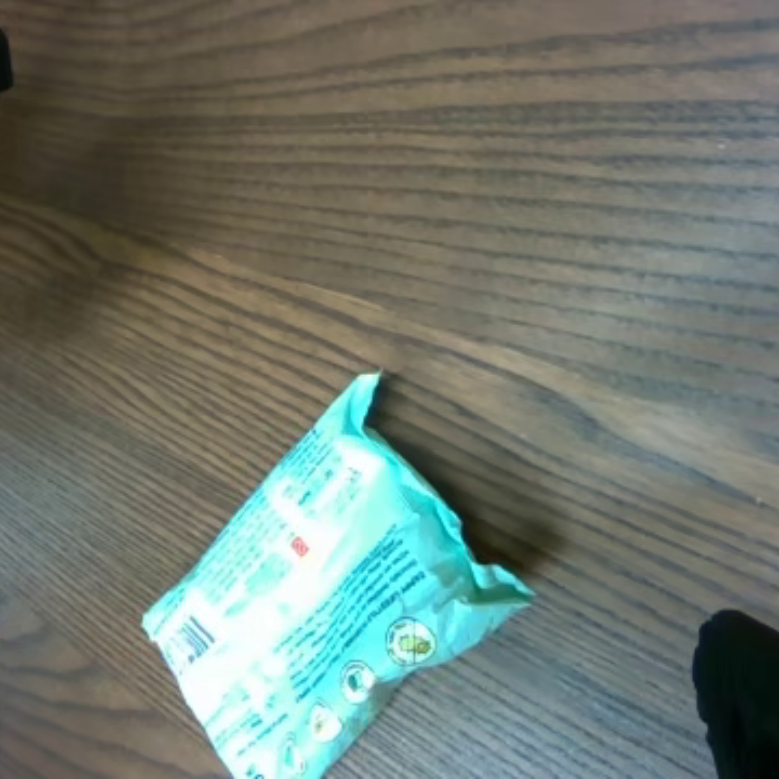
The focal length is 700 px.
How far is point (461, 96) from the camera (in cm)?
20.2
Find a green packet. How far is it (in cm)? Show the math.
Pixel: (336, 596)
Edge pixels: (247, 505), (397, 685)
Span in the image = √((397 - 247)² + (685 - 505)²) = 234 px
True span ≈ 6.1 cm
Distance from the camera = focal length · true span / span in the image = 700 · 6.1 / 234 = 18.2 cm
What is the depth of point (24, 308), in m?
0.30
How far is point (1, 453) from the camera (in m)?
0.30
